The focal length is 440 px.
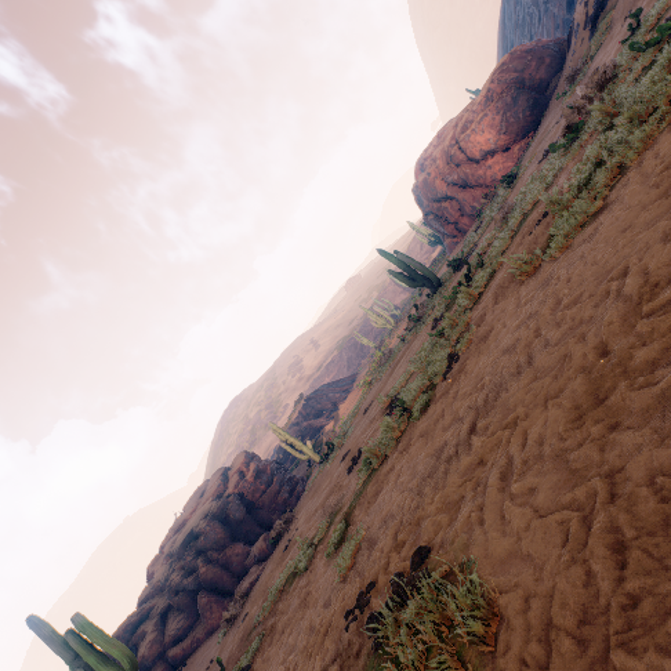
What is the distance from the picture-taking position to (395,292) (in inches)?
2689

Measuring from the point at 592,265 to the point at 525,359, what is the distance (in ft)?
3.41

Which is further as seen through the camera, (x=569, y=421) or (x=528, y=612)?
(x=569, y=421)

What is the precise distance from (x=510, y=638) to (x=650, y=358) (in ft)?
5.27

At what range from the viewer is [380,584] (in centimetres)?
433

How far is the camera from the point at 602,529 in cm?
207

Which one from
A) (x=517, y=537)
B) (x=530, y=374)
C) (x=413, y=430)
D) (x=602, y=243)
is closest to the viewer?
(x=517, y=537)

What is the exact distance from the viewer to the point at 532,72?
20380 mm

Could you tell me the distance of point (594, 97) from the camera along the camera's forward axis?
8757 millimetres

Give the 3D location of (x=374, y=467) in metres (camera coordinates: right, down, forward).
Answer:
(0.68, 2.34, 8.17)

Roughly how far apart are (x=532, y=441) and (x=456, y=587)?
1081mm

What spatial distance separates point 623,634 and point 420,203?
2795 cm

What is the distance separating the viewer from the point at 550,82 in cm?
2018

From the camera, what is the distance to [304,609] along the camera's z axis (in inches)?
261

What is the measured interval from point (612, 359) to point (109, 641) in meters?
9.32

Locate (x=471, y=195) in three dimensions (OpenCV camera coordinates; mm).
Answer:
(7281, -7646, 23999)

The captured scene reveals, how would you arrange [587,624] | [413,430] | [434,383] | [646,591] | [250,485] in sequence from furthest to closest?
[250,485] > [434,383] > [413,430] > [587,624] > [646,591]

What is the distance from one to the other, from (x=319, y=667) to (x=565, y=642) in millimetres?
3492

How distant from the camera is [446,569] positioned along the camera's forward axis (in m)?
3.23

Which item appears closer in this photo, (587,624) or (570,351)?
(587,624)

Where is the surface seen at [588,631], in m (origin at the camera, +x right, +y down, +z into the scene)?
(0.98, 1.15, 1.88)

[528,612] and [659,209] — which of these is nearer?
[528,612]

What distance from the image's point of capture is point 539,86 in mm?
20424
